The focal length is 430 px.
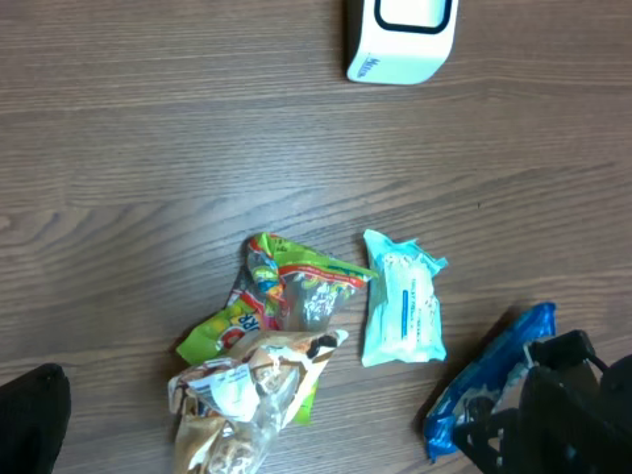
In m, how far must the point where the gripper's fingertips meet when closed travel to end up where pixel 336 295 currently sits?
0.296

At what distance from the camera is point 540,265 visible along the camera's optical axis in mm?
487

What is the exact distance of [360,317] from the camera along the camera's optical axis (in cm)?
43.0

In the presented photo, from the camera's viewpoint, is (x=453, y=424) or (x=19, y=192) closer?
(x=19, y=192)

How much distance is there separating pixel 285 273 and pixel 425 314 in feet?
0.448

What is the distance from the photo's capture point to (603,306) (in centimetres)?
50.6

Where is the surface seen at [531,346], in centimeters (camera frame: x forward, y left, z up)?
(37.1, -18.2, -9.3)

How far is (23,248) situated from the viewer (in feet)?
1.164

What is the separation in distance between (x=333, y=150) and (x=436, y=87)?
0.137 m

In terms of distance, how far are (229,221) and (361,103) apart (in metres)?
0.182

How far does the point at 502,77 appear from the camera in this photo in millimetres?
486

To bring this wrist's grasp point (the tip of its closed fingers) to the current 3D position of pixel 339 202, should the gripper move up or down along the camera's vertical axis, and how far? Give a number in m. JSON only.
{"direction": "up", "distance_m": 0.069}

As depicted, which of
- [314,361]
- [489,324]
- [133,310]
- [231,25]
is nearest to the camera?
[314,361]

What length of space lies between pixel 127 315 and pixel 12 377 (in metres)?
0.107

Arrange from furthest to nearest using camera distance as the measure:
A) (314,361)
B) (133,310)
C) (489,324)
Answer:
(489,324)
(133,310)
(314,361)

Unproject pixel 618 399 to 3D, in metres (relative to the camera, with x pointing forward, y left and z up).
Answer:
(0.257, -0.175, -0.094)

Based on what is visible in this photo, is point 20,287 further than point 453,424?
No

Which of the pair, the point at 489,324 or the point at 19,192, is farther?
the point at 489,324

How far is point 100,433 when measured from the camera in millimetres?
363

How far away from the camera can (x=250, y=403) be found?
311 mm

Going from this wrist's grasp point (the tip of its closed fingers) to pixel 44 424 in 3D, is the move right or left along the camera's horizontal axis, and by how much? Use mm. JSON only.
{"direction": "left", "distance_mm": 47}

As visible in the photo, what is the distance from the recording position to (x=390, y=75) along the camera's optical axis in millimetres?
429

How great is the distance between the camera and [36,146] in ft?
1.186

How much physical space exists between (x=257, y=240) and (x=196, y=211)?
0.066m

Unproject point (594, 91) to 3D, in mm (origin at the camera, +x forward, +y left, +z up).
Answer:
(517, -325, 170)

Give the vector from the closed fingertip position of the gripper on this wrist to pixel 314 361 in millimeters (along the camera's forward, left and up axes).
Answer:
(249, -5, -66)

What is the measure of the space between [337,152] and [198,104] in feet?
0.470
